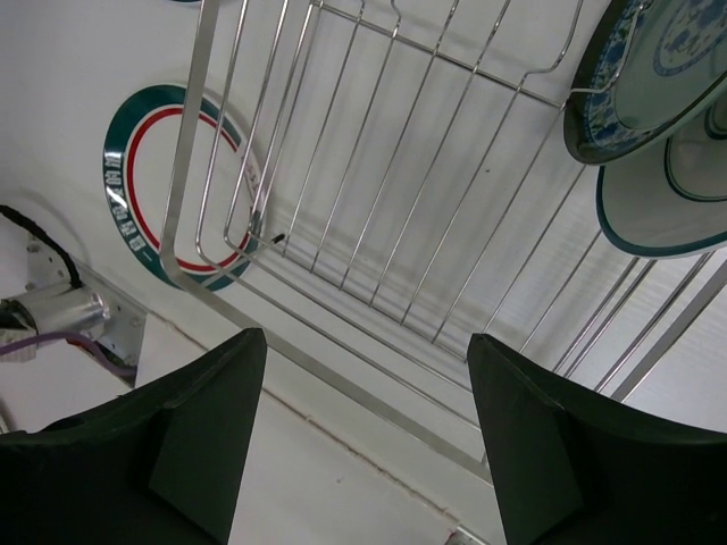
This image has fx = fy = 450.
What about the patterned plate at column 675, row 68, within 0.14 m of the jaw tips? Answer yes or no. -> no
